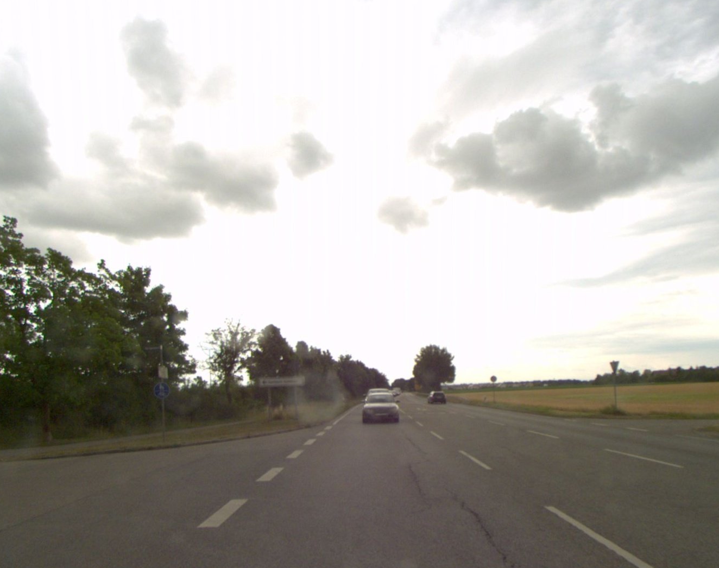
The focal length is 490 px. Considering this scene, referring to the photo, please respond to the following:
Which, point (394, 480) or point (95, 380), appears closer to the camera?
point (394, 480)

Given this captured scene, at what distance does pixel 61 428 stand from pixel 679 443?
26.9m

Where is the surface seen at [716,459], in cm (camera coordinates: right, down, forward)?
(773, 374, 1005)

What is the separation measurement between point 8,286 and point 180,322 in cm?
1146

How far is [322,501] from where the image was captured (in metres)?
6.94

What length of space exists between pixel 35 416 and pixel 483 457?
24234 mm

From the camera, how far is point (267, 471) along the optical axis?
10024 millimetres

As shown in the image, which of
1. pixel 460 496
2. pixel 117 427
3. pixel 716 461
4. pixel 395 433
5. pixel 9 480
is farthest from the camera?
pixel 117 427

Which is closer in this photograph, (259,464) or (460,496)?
(460,496)

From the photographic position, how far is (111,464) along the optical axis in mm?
12604

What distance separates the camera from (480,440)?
1464 centimetres

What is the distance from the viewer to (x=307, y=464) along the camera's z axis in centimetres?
1074

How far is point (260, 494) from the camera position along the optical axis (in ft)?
24.9

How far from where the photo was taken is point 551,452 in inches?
458

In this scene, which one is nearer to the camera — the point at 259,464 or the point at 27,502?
the point at 27,502

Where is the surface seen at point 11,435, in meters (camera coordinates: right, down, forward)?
(-15.81, 6.81, 21.58)

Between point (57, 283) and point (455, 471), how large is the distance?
22812 mm

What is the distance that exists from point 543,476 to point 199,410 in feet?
98.2

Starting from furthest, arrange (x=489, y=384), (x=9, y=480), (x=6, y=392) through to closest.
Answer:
(x=489, y=384) → (x=6, y=392) → (x=9, y=480)

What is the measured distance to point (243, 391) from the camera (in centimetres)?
4597

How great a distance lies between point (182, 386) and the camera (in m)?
36.4

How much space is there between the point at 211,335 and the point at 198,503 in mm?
35756

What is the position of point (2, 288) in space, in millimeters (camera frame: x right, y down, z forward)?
(-16838, 318, 24049)
